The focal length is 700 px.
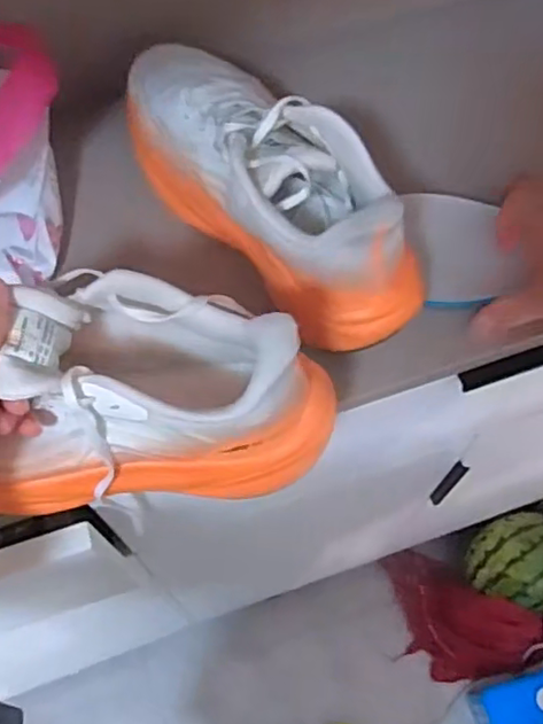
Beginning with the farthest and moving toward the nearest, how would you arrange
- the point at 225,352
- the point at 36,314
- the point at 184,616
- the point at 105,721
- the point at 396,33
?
1. the point at 105,721
2. the point at 184,616
3. the point at 396,33
4. the point at 225,352
5. the point at 36,314

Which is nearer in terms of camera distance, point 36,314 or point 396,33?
point 36,314

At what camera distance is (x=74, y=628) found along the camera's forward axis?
1.044m

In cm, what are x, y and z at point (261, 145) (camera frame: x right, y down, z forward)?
(-0.7, -12.9, 42.4)

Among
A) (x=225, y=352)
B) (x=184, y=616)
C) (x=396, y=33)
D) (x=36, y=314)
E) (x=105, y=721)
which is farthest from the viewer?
(x=105, y=721)

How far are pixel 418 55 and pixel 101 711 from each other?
1281 millimetres

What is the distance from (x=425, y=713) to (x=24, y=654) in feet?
2.499

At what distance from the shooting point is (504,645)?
4.122 feet

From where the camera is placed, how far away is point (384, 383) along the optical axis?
18.72 inches

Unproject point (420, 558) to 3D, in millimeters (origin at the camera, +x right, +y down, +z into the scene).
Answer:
(294, 393, 1386)

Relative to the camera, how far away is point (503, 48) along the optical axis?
0.596m

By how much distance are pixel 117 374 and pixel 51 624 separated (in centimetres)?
74.9

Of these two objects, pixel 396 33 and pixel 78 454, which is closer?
pixel 78 454

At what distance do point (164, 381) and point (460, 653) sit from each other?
1.074 metres

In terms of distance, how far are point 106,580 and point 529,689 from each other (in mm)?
769

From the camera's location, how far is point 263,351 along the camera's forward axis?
0.331m

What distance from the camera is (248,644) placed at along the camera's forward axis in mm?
1465

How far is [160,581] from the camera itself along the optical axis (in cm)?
111.4

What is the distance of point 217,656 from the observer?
4.780ft

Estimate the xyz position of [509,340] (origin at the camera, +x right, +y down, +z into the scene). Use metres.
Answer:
(0.159, -0.014, 0.477)

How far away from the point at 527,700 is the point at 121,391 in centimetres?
116.9

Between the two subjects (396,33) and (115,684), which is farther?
(115,684)

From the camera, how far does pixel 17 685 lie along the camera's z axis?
39.23 inches
